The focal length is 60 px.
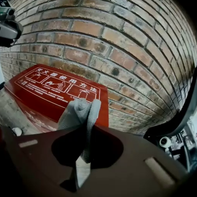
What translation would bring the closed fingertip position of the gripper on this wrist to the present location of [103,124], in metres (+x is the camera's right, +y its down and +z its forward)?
(0.037, 0.012, 0.026)

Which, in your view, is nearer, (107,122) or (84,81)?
(107,122)

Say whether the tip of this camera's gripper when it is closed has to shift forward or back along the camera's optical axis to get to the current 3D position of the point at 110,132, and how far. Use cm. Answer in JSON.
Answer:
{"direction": "back", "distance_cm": 3.8}

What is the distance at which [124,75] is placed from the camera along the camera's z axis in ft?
0.797

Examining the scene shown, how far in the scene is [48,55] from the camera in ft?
0.567

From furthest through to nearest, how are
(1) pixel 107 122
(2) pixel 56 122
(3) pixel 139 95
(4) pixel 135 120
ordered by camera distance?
(4) pixel 135 120 → (3) pixel 139 95 → (1) pixel 107 122 → (2) pixel 56 122

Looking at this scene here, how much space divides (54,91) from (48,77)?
0.076 metres

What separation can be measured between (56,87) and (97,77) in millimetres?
177

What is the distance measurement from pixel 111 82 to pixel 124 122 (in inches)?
16.89

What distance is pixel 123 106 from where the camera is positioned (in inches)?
14.51

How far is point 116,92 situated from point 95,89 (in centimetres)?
14.2

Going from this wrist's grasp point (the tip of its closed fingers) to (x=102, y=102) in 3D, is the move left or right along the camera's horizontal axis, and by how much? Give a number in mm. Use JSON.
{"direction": "right", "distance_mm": 34}

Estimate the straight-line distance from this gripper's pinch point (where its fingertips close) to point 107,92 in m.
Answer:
0.153

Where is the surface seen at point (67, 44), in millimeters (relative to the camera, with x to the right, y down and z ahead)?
(-114, -216, 157)

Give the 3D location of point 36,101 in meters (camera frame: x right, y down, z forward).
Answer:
(-0.138, 0.009, 0.088)

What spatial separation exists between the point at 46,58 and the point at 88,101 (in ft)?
1.004

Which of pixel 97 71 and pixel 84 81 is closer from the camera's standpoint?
pixel 84 81

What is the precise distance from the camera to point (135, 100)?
1.091 ft

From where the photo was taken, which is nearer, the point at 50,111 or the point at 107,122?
the point at 50,111

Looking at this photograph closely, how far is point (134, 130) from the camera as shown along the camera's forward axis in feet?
2.182

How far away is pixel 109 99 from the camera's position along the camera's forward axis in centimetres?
33.5

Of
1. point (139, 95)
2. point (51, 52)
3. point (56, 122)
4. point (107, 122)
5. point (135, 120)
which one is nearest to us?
point (56, 122)

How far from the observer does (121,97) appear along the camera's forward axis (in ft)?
1.054

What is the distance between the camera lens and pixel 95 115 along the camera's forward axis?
0.103 metres

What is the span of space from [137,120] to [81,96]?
1.843 feet

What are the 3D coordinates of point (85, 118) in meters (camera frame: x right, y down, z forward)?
(-0.023, 0.038, 0.102)

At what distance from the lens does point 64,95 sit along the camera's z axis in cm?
13.1
